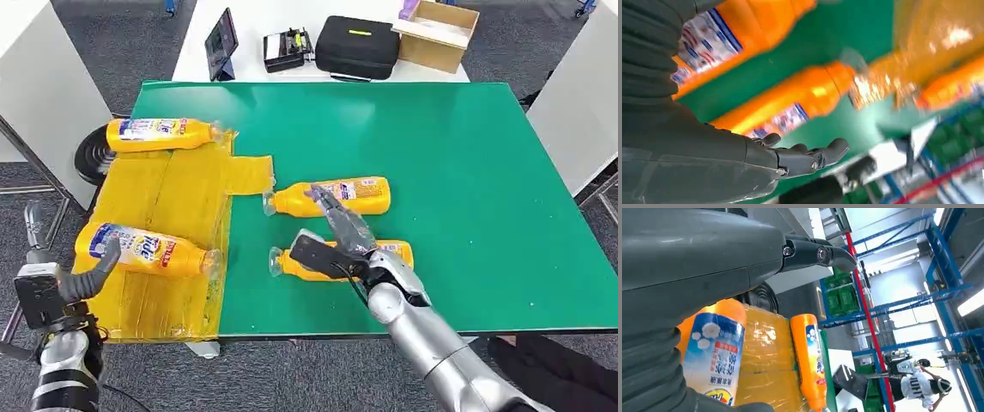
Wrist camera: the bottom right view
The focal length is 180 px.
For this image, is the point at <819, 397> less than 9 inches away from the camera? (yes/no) no
